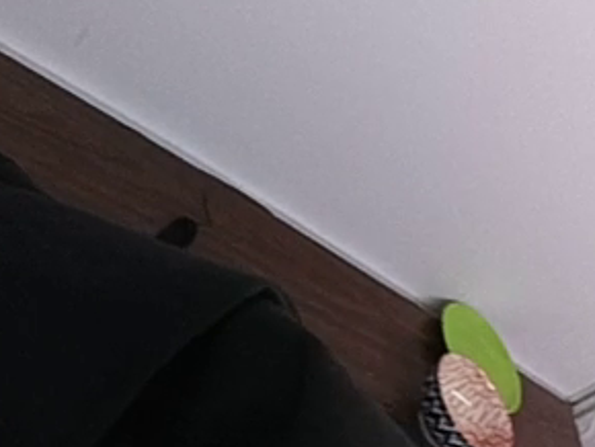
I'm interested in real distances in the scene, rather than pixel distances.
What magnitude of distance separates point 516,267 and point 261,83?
390 mm

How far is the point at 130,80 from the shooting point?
62.5 cm

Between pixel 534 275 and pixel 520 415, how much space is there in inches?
7.17

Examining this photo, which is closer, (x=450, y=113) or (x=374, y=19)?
(x=374, y=19)

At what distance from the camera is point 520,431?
0.803 m

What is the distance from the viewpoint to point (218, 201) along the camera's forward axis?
0.649m

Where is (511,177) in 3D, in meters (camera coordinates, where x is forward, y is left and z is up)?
(0.718, -0.229, 0.053)

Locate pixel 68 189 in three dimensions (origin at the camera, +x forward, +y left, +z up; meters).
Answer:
(0.523, 0.179, 0.029)

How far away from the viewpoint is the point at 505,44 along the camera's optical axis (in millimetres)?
616

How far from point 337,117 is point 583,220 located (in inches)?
12.77

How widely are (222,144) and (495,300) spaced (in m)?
0.403

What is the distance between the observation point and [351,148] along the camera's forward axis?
2.256 feet

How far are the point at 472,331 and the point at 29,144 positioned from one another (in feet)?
1.838

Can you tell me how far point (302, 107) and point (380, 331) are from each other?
0.244m

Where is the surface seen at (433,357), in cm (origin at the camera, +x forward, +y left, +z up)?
(75.5, -15.4, -15.0)

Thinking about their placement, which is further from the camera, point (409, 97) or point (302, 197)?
point (302, 197)

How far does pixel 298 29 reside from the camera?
1.976ft

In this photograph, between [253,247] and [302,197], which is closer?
[253,247]

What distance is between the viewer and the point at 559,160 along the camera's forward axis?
27.74 inches

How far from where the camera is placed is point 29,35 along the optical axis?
0.586 m

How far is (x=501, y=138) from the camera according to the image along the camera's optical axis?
26.99 inches
